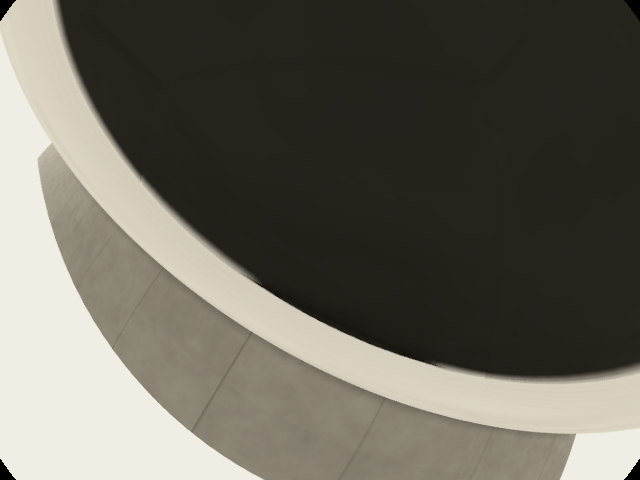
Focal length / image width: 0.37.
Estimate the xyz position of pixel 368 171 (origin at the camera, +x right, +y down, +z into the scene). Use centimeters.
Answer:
(5.5, -7.8, 25.4)

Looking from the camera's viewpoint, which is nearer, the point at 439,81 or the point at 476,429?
the point at 439,81

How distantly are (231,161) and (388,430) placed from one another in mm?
1014

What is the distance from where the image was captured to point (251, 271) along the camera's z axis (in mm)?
897

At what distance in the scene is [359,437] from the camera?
658 millimetres

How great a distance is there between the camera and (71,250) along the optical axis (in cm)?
105.1

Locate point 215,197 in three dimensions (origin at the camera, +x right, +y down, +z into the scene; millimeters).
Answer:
(-248, -101, 511)

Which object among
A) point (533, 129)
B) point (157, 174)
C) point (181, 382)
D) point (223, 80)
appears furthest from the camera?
point (181, 382)

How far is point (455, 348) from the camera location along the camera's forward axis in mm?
559

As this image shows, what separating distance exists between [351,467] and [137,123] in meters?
1.309

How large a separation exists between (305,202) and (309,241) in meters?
0.114

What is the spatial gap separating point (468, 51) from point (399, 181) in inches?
6.17

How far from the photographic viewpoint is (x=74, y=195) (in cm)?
136.8

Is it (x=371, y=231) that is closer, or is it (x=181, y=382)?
(x=371, y=231)

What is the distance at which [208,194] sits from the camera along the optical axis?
518 mm

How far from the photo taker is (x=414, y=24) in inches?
4.32

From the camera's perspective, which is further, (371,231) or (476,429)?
(476,429)

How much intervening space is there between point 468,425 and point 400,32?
4.040ft

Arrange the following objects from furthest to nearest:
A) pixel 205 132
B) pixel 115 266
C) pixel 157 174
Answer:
pixel 115 266 → pixel 157 174 → pixel 205 132

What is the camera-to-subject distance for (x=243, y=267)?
35.99 inches

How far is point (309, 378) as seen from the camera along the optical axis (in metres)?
0.791

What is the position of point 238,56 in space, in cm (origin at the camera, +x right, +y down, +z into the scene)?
(-9.1, -20.4, 19.3)

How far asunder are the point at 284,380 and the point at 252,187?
2.442ft
